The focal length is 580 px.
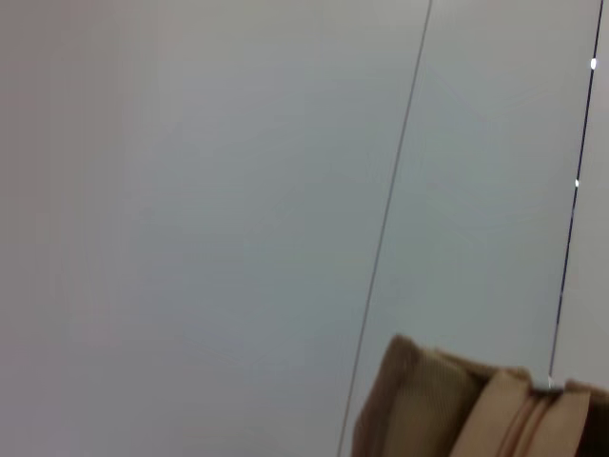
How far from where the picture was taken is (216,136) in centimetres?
43.1

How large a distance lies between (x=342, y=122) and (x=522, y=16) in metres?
0.409

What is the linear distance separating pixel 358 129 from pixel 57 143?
0.278 m

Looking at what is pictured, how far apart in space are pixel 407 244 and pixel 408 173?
0.073 m

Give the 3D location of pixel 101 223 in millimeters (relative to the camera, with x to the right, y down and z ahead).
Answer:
(-125, -5, 372)

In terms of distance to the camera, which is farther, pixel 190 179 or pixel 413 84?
pixel 413 84

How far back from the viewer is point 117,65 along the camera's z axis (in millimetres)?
380

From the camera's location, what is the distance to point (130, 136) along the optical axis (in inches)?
15.18

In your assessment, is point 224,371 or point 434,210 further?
point 434,210

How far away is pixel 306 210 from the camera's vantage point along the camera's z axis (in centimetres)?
49.4

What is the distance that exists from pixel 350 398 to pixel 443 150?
0.952ft

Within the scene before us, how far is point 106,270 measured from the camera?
0.373m

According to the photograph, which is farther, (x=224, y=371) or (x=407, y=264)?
(x=407, y=264)

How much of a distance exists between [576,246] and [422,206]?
16.01 inches

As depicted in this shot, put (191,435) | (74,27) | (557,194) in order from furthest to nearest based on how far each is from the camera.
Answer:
(557,194) → (191,435) → (74,27)

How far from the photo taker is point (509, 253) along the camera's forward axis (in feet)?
2.494

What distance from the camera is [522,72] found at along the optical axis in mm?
782

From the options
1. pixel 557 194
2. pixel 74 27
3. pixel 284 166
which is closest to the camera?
pixel 74 27

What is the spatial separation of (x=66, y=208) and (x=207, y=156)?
11.0 cm

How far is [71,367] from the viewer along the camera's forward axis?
35.9cm

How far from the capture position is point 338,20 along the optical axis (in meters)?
0.523

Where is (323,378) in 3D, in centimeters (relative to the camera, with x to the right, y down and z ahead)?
(2.2, 12.9, 50.8)

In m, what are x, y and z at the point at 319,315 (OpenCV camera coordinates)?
(0.018, 0.074, 0.505)
